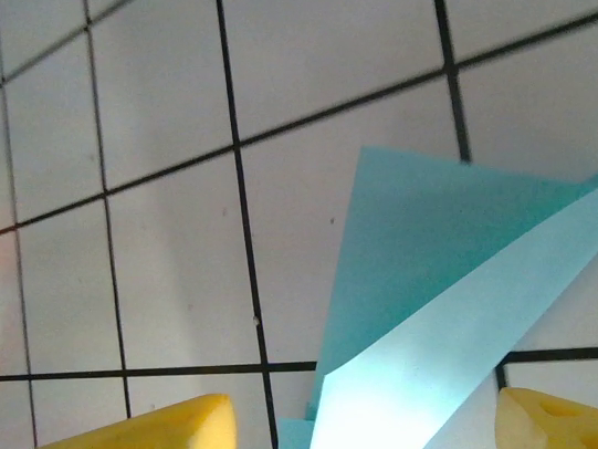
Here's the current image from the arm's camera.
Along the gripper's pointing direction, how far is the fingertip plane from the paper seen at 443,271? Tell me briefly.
The axial distance from the jaws to the paper seen at 443,271 is 6.6 centimeters.

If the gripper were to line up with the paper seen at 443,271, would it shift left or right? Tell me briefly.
Relative to the gripper, the paper seen at 443,271 is on the right.

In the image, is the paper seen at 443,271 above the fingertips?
Yes.

